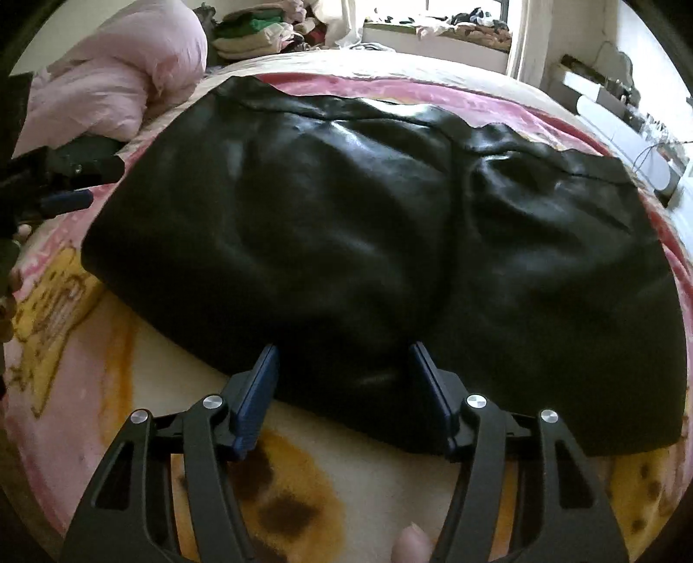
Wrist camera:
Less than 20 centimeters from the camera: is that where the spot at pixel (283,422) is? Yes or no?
Yes.
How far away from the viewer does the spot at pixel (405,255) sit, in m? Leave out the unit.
0.124
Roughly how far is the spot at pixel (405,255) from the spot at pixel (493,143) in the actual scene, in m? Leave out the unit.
0.139
